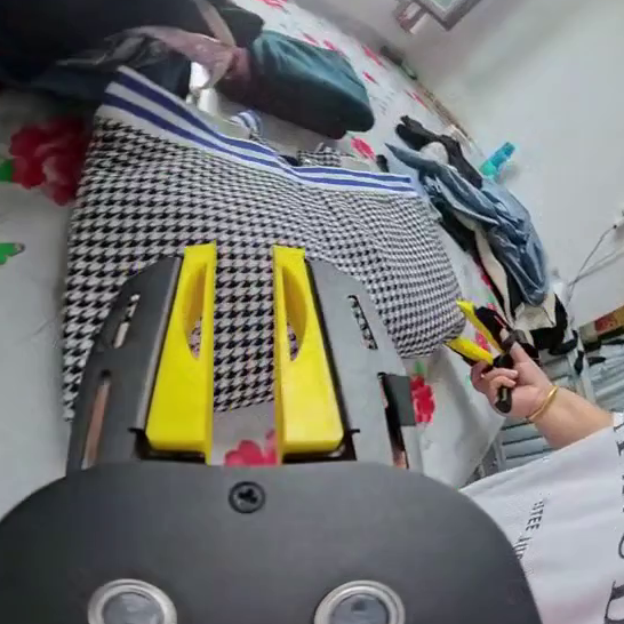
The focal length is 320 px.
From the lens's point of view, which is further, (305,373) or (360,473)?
(305,373)

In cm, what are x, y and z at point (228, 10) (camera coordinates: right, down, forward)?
(-10.1, -41.6, 30.6)

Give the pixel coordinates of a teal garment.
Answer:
(308, 79)

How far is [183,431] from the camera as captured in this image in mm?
65

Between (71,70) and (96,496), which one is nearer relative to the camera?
(96,496)

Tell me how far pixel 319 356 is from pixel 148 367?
0.044 metres

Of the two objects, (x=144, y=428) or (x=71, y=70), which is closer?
(x=144, y=428)

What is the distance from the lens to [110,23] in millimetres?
207

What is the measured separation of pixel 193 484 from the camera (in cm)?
5.2

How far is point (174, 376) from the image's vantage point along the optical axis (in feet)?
0.241

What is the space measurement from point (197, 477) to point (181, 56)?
0.461 metres

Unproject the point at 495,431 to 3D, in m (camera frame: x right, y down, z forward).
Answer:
(0.382, 0.256, 0.607)

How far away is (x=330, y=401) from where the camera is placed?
77mm

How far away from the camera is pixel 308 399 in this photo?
0.077m

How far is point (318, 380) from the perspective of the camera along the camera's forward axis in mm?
81

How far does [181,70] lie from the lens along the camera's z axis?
31.8 cm

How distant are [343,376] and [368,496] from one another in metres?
0.032
